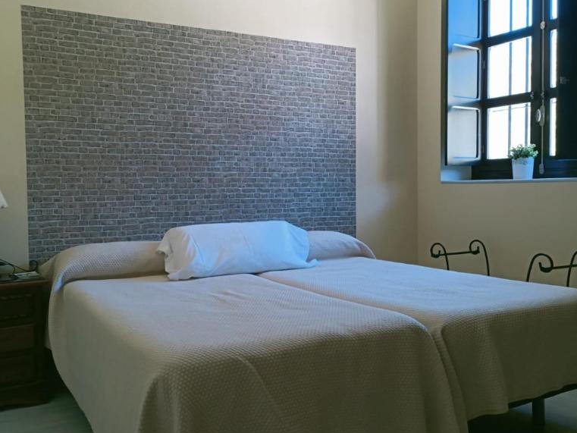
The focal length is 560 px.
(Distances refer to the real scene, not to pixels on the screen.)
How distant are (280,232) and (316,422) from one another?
1.79 meters

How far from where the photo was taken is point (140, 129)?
11.4 feet

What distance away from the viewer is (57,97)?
10.6 ft

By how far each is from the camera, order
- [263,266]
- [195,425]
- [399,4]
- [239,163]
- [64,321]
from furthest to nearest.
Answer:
[399,4] → [239,163] → [263,266] → [64,321] → [195,425]

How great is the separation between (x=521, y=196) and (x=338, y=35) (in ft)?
5.81

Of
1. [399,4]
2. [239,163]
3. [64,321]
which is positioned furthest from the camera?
[399,4]

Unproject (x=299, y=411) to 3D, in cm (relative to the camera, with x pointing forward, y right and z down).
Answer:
(167, 3, 58)

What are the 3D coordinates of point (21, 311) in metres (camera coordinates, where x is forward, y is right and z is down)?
(2.84, -1.38, 0.49)

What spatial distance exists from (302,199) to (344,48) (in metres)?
1.22

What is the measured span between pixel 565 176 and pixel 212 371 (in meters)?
3.22

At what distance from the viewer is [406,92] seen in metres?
4.60

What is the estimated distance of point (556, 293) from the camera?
2417 millimetres

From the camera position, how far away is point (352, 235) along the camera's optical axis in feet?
14.2

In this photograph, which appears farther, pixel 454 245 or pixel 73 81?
pixel 454 245

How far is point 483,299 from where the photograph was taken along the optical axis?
2.31 meters

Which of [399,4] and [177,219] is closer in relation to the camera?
[177,219]

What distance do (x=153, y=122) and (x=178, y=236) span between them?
0.83m

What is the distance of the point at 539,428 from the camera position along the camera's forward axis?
259 cm

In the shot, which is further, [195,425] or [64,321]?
[64,321]

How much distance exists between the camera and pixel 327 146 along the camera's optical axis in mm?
4196

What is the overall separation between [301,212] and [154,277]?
53.8 inches

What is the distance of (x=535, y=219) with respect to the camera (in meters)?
3.73

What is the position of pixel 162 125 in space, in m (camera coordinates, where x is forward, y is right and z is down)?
(3.54, -0.81, -0.59)
